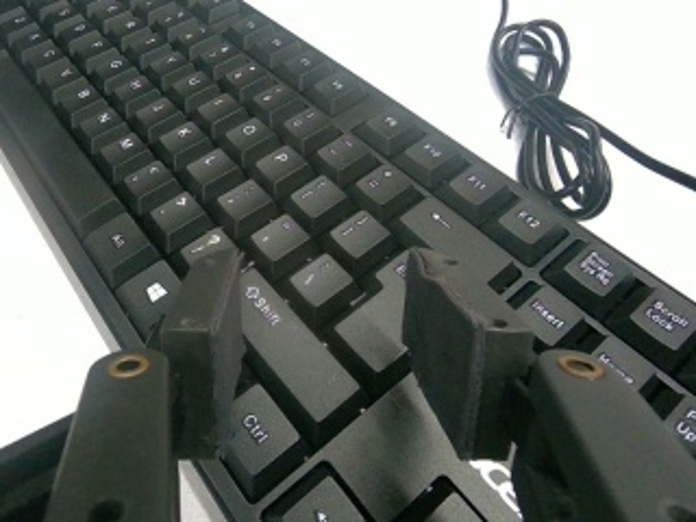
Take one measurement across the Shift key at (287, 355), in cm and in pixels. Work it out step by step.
Real size ≈ 1.7 cm
Endpoints: (262, 378), (313, 333)
Apparent size = √((313 − 262)² + (378 − 333)²) = 68 px
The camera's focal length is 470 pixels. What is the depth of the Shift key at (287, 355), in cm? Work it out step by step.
Distance = focal length × real size ÷ apparent size = 470 × 1.7 ÷ 68 = 11.8 cm
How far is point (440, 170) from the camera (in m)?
0.152
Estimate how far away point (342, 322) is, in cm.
12.4
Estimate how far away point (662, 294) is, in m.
0.123
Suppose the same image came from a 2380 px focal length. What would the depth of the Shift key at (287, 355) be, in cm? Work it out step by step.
Distance = focal length × real size ÷ apparent size = 2380 × 1.7 ÷ 68 = 59.5 cm
